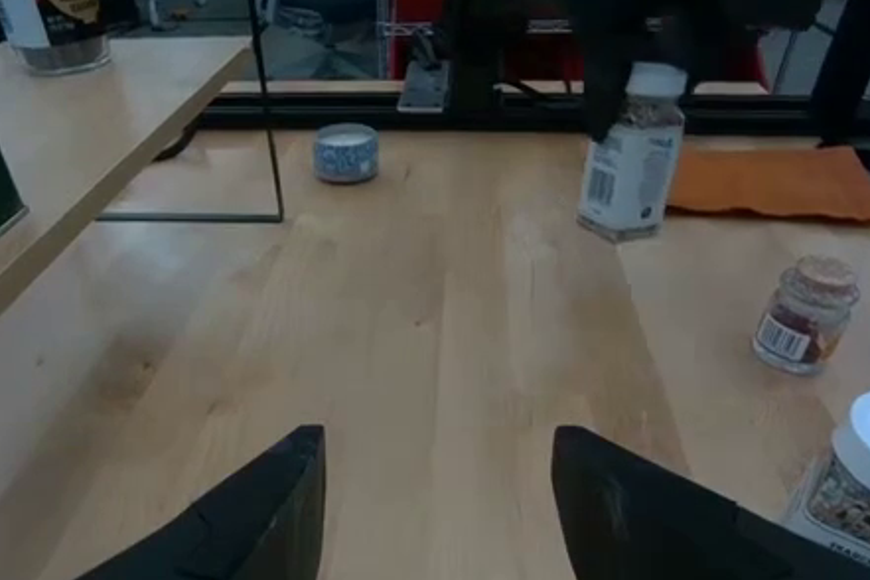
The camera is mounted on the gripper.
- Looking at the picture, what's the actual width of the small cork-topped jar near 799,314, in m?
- about 0.044 m
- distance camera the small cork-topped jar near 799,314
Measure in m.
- about 0.363 m
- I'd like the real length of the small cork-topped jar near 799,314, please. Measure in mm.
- about 69 mm
